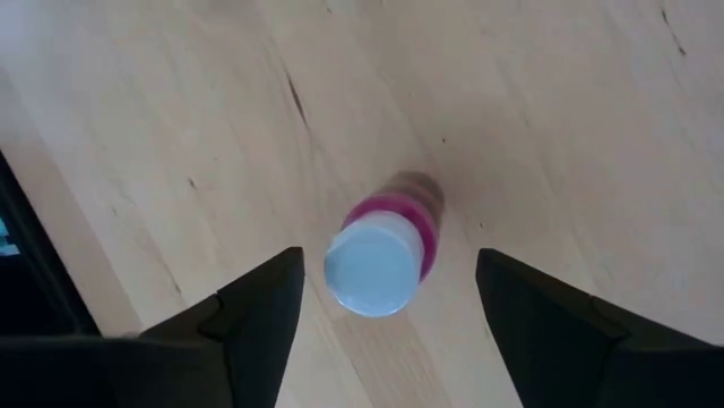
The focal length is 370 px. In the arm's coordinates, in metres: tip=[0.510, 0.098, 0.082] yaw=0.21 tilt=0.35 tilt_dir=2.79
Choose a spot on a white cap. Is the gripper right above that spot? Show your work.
White cap: pixel (371, 266)
Spot straight below the gripper: (395, 264)
Gap right in the picture ≈ -0.005 m
Gap up in the picture ≈ 0.002 m
Picture right, in the arm's axes = (cos(yaw), sin(yaw)) = (cos(0.21), sin(0.21)) = (0.978, 0.208)
Picture up, in the arm's axes = (-sin(yaw), cos(yaw)) = (-0.208, 0.978)
Move = gap right × picture right + gap up × picture up = -0.005 × (0.978, 0.208) + 0.002 × (-0.208, 0.978) = (-0.005, 0.001) m
New position = tip + move = (0.510, 0.098) + (-0.005, 0.001) = (0.505, 0.099) m
Length of the move = √((-0.005)² + 0.001²) = 0.005 m
Lined up (within 0.02 m)? 0.005 < 0.02, so yes
